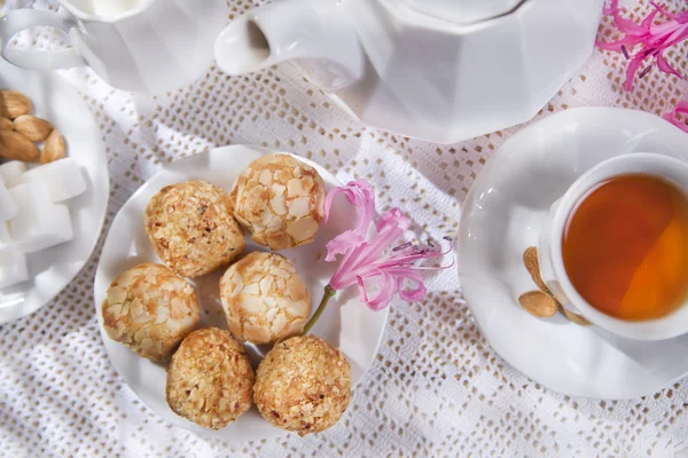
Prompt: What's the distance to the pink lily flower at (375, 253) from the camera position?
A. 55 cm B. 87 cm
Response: A

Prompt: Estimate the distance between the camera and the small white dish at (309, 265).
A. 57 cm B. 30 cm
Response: A

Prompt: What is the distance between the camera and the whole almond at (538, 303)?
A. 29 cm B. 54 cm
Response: B

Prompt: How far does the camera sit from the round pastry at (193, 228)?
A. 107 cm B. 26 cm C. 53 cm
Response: C

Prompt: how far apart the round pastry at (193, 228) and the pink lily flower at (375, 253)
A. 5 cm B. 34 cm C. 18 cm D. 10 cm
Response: D

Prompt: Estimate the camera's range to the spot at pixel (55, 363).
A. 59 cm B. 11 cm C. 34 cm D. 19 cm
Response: A

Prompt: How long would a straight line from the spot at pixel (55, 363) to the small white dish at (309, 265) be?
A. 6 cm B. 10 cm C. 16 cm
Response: C

